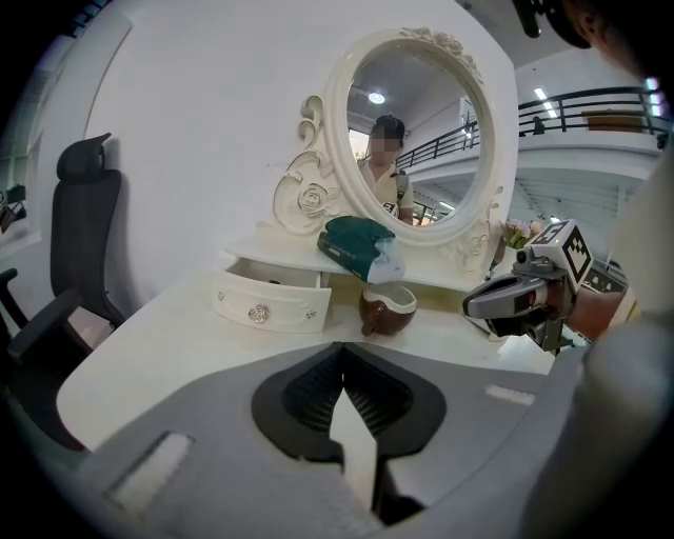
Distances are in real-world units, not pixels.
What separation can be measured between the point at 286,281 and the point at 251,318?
102mm

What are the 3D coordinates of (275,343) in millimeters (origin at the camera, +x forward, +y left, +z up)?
(190, 83, -102)

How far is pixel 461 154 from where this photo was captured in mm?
2477

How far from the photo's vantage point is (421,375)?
57mm

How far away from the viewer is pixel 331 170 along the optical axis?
0.306 meters

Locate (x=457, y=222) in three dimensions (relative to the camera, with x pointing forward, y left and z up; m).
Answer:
(0.372, -0.328, 0.121)

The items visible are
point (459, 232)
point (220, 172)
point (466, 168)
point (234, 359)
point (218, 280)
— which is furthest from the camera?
point (466, 168)

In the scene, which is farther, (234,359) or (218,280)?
(218,280)

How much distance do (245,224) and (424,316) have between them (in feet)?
1.602

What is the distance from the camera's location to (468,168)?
2.375 metres

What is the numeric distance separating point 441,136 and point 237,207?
5254 millimetres

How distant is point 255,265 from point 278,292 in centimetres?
10.7

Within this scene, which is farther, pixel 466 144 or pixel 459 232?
pixel 466 144

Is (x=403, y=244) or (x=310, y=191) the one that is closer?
(x=310, y=191)

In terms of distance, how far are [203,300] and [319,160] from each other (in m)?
0.339

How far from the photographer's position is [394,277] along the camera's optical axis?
233 mm

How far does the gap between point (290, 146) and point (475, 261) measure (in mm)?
631

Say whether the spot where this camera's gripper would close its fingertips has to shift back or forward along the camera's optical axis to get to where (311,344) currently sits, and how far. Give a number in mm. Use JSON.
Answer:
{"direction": "forward", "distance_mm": 93}

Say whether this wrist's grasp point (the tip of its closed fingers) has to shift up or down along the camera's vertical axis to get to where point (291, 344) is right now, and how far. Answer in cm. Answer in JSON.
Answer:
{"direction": "down", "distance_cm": 5.1}

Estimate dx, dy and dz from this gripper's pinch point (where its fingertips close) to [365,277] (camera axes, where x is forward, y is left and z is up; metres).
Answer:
(0.101, -0.029, 0.039)

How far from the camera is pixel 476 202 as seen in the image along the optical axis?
36.3 cm

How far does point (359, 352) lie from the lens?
94 mm

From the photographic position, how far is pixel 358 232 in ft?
0.784

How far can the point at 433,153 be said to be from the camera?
3401 millimetres

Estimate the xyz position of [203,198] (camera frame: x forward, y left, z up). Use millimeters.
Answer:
(310, 337, 171)

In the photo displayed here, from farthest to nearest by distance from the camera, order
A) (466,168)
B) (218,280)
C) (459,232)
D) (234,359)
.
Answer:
1. (466,168)
2. (459,232)
3. (218,280)
4. (234,359)

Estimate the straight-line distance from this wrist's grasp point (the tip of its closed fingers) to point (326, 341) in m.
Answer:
0.120
